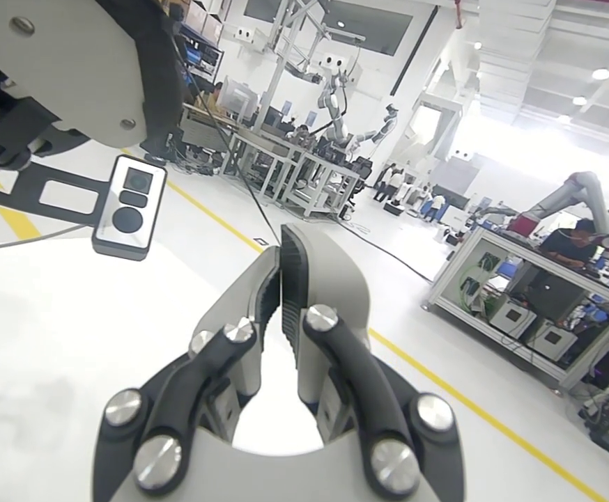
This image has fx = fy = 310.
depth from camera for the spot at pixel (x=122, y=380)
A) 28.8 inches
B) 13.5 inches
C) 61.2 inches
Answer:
B)
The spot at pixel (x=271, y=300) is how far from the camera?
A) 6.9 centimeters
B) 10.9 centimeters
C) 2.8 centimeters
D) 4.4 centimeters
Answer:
B)
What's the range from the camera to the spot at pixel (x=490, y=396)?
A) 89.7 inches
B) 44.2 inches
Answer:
A)
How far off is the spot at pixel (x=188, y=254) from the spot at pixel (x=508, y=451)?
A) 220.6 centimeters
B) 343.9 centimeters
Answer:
A)
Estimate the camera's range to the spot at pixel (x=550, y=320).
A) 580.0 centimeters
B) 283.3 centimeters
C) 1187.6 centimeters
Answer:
B)
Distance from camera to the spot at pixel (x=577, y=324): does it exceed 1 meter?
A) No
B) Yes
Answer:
B)
